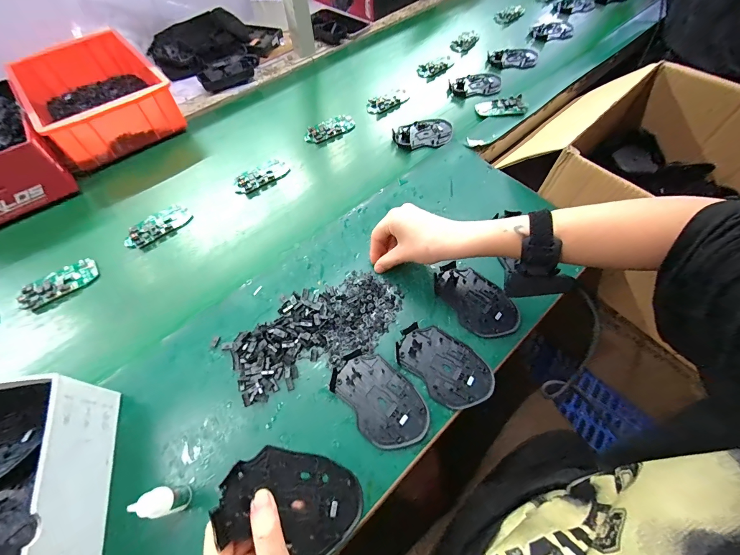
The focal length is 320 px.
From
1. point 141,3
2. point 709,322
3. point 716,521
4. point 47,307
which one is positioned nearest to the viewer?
point 716,521

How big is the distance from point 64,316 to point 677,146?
3.712 feet

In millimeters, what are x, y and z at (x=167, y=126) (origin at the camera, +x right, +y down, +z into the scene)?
(-368, -275, 591)

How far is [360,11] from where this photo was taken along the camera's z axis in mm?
842

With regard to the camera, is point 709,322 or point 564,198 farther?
point 564,198

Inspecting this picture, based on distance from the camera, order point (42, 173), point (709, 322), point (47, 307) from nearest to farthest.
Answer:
1. point (709, 322)
2. point (47, 307)
3. point (42, 173)

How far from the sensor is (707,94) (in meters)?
0.569

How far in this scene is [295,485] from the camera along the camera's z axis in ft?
0.884

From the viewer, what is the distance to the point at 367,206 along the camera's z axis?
50.7 cm

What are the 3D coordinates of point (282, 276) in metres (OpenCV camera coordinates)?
(-0.120, -0.001, 0.442)

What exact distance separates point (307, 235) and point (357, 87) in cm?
41.7

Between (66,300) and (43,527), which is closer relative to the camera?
(43,527)

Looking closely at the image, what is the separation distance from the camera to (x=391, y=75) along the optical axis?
70.7 cm

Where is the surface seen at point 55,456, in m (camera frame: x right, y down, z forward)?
(-0.258, 0.147, 0.266)

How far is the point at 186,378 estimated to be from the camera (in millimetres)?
376

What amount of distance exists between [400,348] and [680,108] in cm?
68.8

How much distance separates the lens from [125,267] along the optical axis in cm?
46.2

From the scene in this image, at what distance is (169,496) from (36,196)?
1.646 feet

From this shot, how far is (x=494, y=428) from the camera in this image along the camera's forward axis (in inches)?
22.83

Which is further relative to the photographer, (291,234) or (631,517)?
(291,234)

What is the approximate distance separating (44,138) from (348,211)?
18.72 inches

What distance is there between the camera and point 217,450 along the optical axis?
340mm

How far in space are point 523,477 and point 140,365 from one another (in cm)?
50.4
